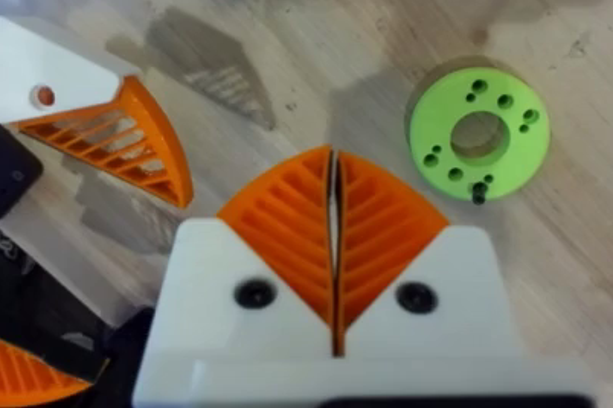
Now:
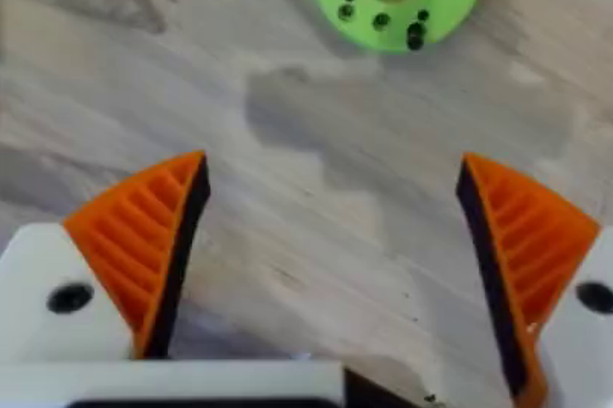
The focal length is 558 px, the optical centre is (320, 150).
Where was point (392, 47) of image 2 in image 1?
[459, 195]
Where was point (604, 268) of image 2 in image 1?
on the gripper
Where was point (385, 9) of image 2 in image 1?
[460, 166]
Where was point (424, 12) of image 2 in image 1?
[490, 176]
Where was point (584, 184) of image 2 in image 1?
[572, 332]
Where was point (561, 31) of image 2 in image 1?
[585, 213]
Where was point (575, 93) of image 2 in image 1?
[583, 261]
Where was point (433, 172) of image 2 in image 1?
hidden
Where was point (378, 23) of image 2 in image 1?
[453, 175]
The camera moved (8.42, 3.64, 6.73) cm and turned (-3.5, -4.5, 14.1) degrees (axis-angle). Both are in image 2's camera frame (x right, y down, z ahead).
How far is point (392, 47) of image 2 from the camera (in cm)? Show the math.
In image 1: (459, 195)
Lens distortion: small
Without the rotation = (459, 195) rotated by (3.5, 4.5, -14.1) degrees = (509, 120)
Disparity in x = 509 - 392 = 117 px
Pixels from centre = 509 - 320 = 189 px
Depth = (focal length * move right - pixels from centre * move ahead) / disparity = (558 * 8.42 - 189 * 6.73) / 117 = (4698.36 - 1271.97) / 117 = 3426.39 / 117 = 29.3 cm
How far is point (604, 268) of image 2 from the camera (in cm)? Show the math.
In image 1: it moves with the camera, so can't triangulate
Depth: about 10.5 cm
